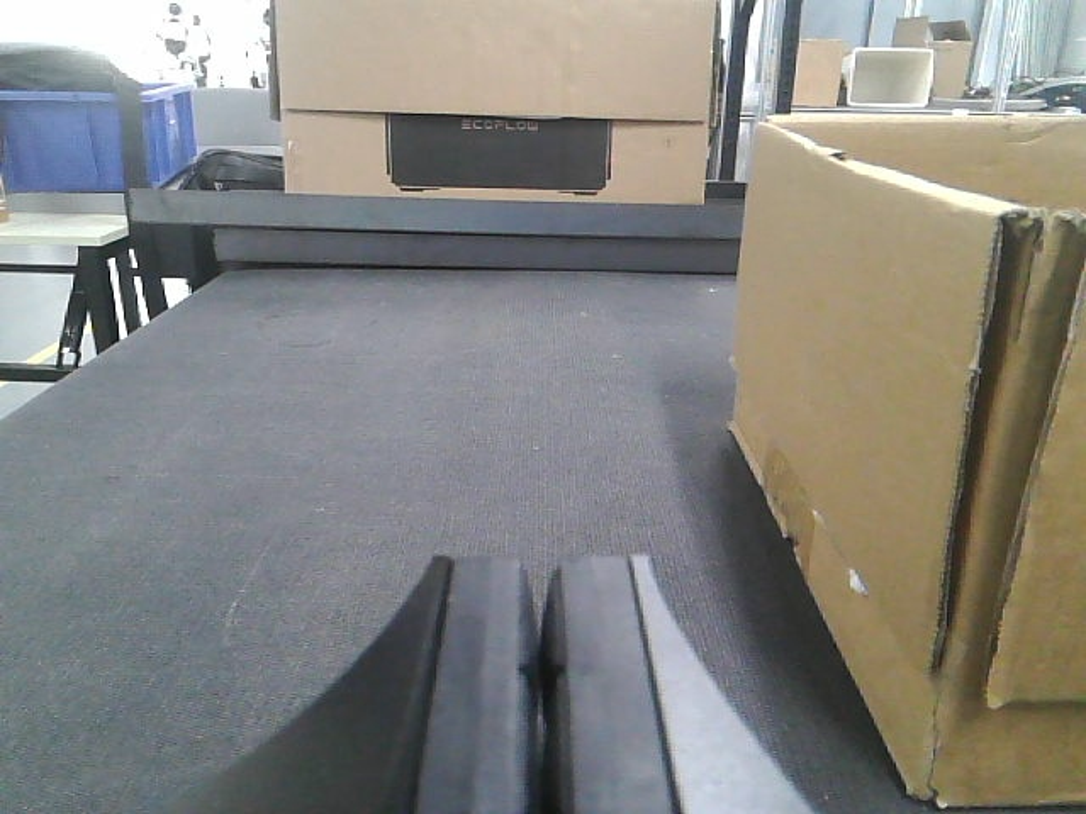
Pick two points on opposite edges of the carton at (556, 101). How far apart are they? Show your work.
Actual size ≈ 45.7 cm
Edge pixels: (282, 101), (708, 101)
Size in the image = 708 − 282 = 426 px
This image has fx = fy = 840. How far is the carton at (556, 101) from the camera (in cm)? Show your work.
Depth = focal length × actual size ÷ size in the image = 840 × 45.7 ÷ 426 = 90.1 cm
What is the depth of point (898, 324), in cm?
27.5
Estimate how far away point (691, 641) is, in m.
0.354
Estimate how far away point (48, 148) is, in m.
1.421
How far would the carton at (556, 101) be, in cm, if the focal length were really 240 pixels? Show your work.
Depth = focal length × actual size ÷ size in the image = 240 × 45.7 ÷ 426 = 25.7 cm
